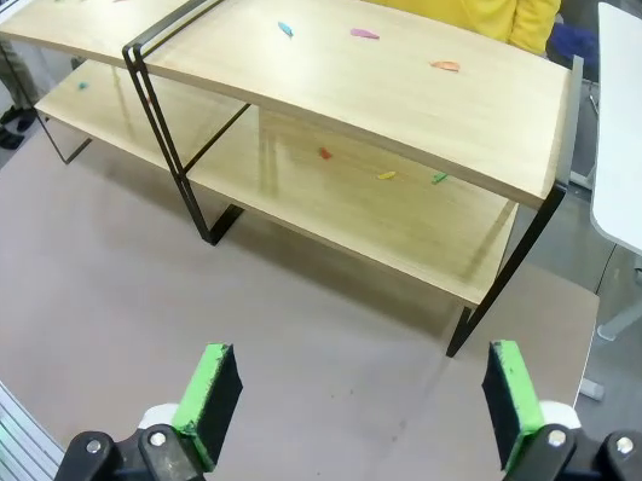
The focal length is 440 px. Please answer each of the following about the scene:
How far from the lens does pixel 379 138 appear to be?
328mm

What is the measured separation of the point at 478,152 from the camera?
0.31 m

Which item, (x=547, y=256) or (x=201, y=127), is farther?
(x=547, y=256)

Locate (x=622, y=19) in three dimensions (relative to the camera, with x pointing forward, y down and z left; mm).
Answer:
(1159, -803, -1080)

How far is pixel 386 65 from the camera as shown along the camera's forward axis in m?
0.37

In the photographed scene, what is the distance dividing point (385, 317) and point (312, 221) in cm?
19.7

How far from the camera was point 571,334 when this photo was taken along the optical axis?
0.58 m

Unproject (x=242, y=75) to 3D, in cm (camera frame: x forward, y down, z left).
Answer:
(36.7, -14.7, 7.1)

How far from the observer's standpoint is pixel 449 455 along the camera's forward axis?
49.8cm

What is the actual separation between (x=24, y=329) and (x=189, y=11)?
56.0 centimetres

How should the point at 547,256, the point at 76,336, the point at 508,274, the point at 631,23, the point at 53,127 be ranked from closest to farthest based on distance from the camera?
the point at 508,274
the point at 76,336
the point at 53,127
the point at 631,23
the point at 547,256

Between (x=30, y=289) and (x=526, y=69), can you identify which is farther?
(x=30, y=289)

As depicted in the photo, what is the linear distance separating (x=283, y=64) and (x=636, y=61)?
1.24 m

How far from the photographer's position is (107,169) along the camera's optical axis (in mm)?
776

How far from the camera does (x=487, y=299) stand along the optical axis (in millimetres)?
407

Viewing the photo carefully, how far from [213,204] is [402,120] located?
46.4 centimetres

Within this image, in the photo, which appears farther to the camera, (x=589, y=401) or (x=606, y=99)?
(x=589, y=401)

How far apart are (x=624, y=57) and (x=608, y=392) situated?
3.968 feet

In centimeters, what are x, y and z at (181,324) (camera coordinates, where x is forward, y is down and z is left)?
(60.7, 12.2, 20.3)

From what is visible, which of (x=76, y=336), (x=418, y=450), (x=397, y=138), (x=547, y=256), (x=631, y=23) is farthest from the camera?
(x=547, y=256)

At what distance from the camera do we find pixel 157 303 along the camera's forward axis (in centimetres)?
62.4

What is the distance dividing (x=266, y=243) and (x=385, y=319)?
0.22 m

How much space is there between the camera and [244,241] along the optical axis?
681mm
